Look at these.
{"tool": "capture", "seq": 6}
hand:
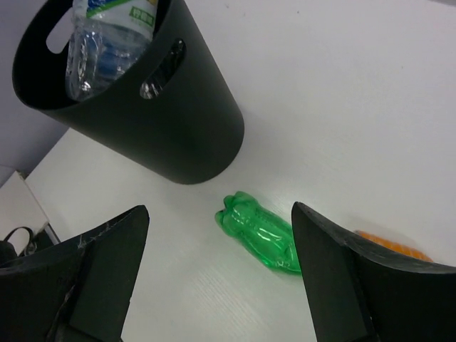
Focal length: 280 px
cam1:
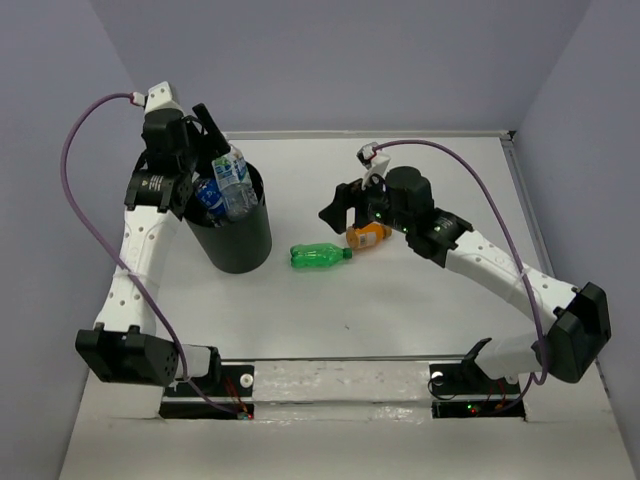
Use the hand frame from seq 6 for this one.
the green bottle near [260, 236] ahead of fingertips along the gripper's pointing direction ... 81 mm
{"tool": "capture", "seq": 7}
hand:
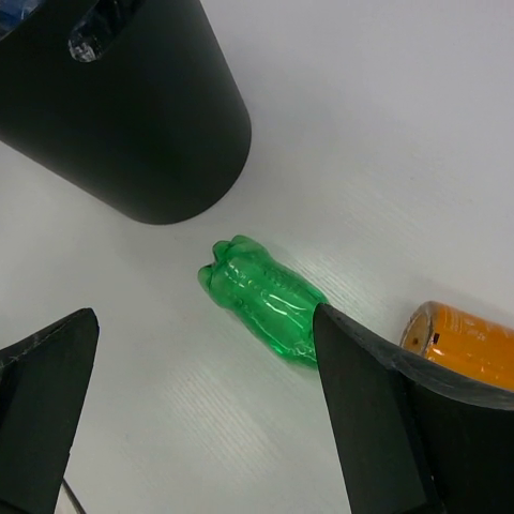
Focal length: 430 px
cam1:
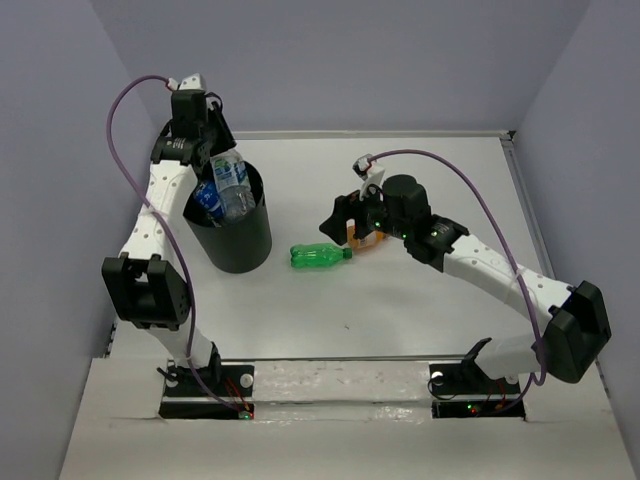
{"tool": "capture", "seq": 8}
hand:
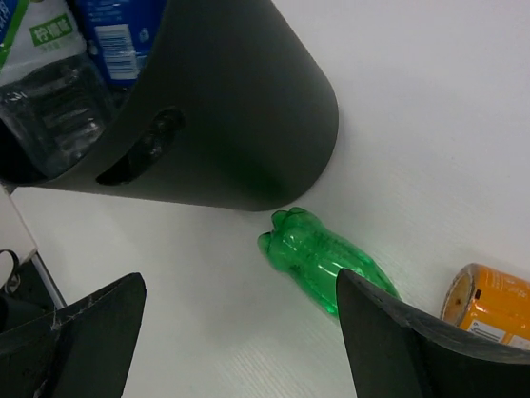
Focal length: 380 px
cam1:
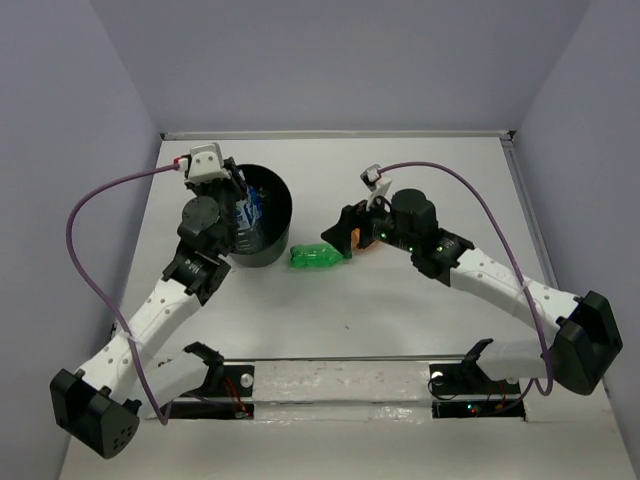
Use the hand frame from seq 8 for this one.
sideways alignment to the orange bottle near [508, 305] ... 168 mm right
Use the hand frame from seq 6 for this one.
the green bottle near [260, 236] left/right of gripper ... right
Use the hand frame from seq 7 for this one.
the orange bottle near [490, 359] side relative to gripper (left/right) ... right
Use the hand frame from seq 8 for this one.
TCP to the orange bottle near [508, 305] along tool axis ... 34 mm
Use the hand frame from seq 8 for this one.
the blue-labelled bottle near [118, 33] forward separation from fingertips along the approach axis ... 150 mm
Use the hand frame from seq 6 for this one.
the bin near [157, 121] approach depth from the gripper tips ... 143 mm
